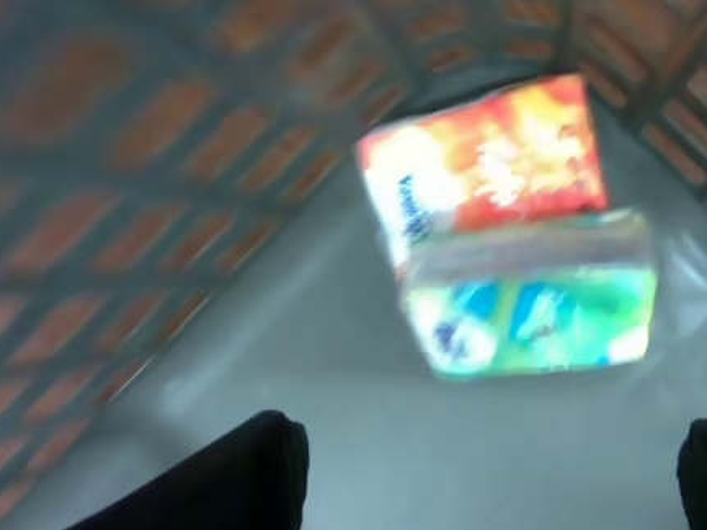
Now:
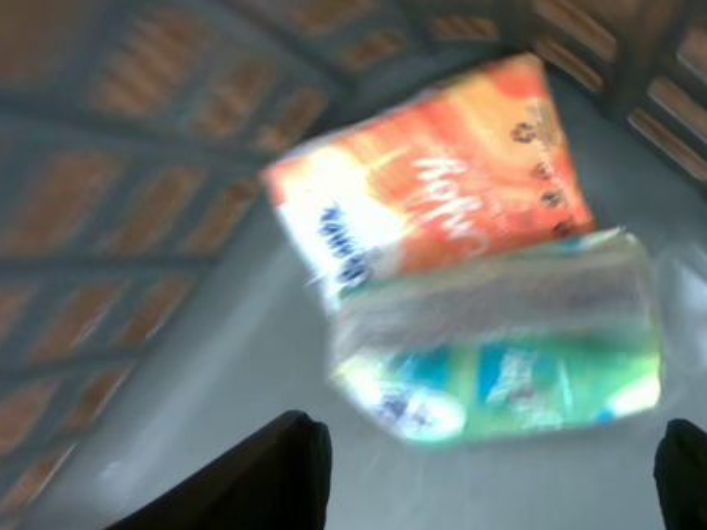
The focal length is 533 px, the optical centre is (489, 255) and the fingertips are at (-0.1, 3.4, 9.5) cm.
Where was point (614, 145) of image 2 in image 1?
[628, 152]
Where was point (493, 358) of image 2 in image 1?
[529, 297]
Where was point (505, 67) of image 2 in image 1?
[557, 81]
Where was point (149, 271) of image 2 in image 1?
[253, 212]
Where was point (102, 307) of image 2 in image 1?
[214, 237]
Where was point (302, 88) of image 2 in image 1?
[396, 81]
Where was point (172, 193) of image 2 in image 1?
[292, 148]
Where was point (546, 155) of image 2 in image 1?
[579, 150]
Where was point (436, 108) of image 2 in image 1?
[501, 106]
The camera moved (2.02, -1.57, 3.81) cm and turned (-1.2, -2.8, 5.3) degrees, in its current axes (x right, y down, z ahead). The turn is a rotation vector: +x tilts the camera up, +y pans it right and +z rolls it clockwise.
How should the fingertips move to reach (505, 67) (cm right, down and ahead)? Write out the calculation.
In image 1: (557, 81)
Lens distortion: small
Corrected for the turn = (557, 81) rotated by (1.2, 2.8, -5.3) degrees = (567, 60)
Disparity in x = 567 - 505 = 62 px
Pixels from centre = 567 - 489 = 78 px
Depth = (focal length * move right - pixels from centre * move ahead) / disparity = (533 * 2.02 - 78 * 3.81) / 62 = (1076.66 - 297.18) / 62 = 779.48 / 62 = 12.6 cm
Right of the camera = (x - centre x) * depth / focal length = (505 - 489) * 12.6 / 533 = 0.4 cm
Down from the camera = (y - centre y) * depth / focal length = (67 - 255) * 12.6 / 533 = -4.4 cm
From the fingertips = (right, down, depth) - fingertips = (0.4, -4.4, 12.6) - (-0.1, 3.4, 9.5) = (0.5, -7.8, 3.1) cm
Between the fingers? no
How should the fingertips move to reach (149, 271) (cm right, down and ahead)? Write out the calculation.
In image 1: (253, 212)
Lens distortion: small
Corrected for the turn = (253, 212) rotated by (1.2, 2.8, -5.3) degrees = (280, 222)
Disparity in x = 280 - 149 = 131 px
Pixels from centre = 280 - 489 = -209 px
Depth = (focal length * move right - pixels from centre * move ahead) / disparity = (533 * 2.02 - (-209) * 3.81) / 131 = (1076.66 - (-796.29)) / 131 = 1872.95 / 131 = 14.3 cm
Right of the camera = (x - centre x) * depth / focal length = (149 - 489) * 14.3 / 533 = -9.1 cm
Down from the camera = (y - centre y) * depth / focal length = (271 - 255) * 14.3 / 533 = 0.4 cm
From the fingertips = (right, down, depth) - fingertips = (-9.1, 0.4, 14.3) - (-0.1, 3.4, 9.5) = (-9.0, -3.0, 4.8) cm
Between the fingers? no
